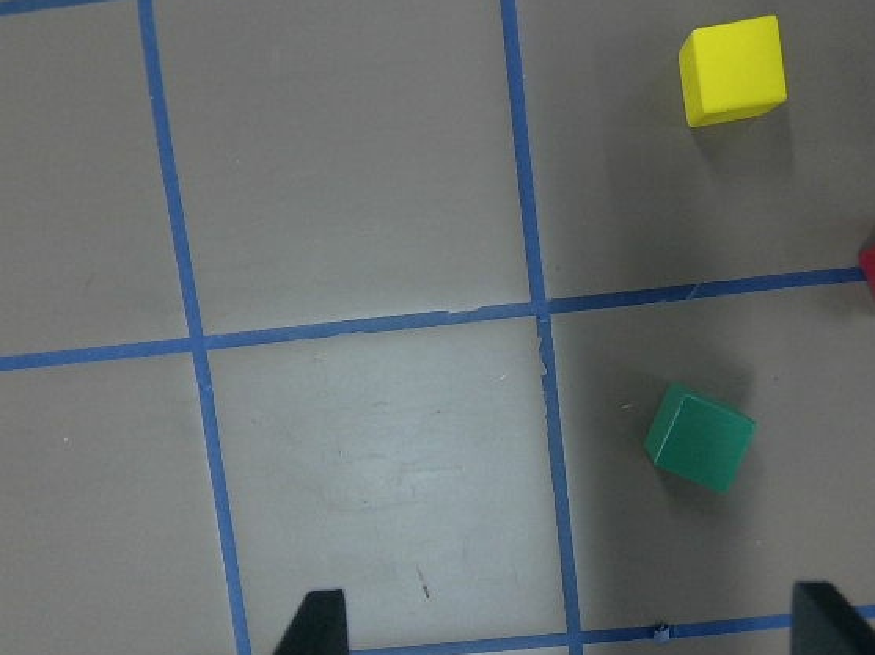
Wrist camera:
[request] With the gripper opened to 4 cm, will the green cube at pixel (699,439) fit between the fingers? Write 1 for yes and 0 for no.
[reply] 0
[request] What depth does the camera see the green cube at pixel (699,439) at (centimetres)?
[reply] 45.1 cm
